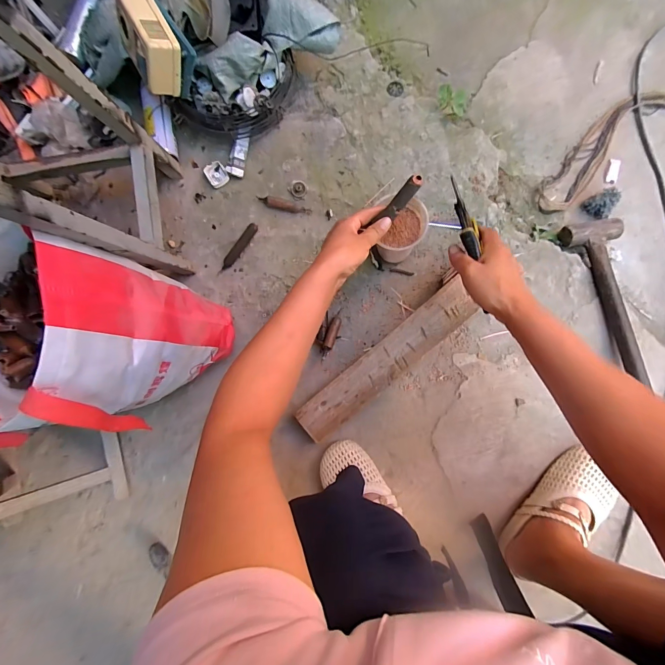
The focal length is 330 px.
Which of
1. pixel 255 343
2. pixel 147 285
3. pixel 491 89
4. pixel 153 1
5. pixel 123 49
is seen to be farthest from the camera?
pixel 491 89

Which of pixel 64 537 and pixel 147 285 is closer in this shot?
pixel 147 285

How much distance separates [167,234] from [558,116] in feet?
2.632

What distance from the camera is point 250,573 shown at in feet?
0.642

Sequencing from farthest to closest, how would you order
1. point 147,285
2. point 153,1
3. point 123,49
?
1. point 123,49
2. point 153,1
3. point 147,285

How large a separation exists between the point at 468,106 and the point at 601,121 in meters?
0.249

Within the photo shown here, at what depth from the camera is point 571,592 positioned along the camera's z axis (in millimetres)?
452

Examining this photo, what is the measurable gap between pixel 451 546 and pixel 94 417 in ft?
1.965

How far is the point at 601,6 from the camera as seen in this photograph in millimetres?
632

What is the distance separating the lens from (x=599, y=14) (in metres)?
0.632

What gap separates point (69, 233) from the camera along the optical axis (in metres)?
0.382

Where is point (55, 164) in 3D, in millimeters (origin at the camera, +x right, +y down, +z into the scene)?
(-488, -296, 579)

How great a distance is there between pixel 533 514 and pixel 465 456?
0.130 metres

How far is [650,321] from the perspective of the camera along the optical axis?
610 mm

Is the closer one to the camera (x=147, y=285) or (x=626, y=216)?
(x=147, y=285)

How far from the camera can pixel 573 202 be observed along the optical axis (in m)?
0.630

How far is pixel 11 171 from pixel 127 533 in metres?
0.715

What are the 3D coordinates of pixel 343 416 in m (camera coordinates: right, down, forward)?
(0.020, 0.148, 0.581)

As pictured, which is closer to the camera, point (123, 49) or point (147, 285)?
point (147, 285)

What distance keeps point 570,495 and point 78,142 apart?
1095 millimetres

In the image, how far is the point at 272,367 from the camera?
1.118 ft

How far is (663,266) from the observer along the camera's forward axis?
0.619 m

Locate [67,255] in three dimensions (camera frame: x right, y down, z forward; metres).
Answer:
(-0.297, -0.086, 0.368)
